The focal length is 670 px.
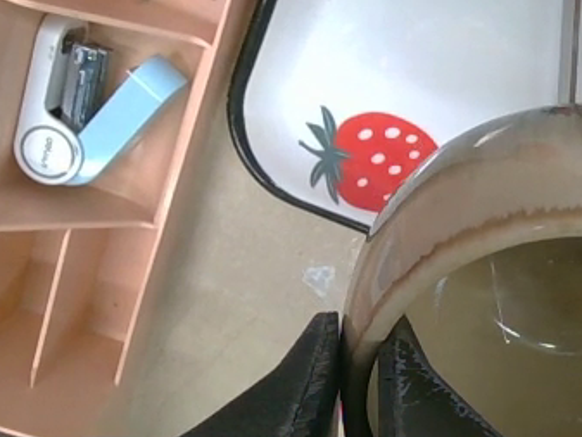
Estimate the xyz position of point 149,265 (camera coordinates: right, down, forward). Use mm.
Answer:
(-59, 20, 298)

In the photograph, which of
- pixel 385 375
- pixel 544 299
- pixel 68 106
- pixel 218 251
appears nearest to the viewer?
pixel 385 375

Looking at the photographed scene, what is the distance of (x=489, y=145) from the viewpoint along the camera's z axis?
0.387ft

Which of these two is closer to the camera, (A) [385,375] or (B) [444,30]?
(A) [385,375]

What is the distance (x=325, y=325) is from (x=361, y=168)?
0.610 feet

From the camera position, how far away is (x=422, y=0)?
0.282 metres

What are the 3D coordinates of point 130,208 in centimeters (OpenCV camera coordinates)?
(-6.7, -0.4, 29.9)

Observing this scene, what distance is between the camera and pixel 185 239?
1.111 ft

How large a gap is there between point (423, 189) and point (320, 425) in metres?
0.053

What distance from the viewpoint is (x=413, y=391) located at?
0.095m

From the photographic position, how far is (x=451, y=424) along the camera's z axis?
8.2 centimetres

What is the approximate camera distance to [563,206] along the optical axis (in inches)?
3.97

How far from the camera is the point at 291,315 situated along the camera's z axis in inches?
13.60

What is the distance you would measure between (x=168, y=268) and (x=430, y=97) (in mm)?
153

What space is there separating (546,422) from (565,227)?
0.269 ft

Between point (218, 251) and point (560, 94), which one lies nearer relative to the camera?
point (560, 94)

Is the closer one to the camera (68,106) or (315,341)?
(315,341)

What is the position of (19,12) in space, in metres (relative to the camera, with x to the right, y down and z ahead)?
(-0.091, -0.070, 0.245)

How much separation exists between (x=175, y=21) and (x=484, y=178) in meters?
0.193

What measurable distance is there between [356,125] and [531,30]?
0.287 ft

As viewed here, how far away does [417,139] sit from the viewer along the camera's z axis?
0.302 meters

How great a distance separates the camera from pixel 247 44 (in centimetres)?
28.5

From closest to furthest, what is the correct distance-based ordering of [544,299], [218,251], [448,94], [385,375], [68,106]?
[385,375]
[544,299]
[68,106]
[448,94]
[218,251]
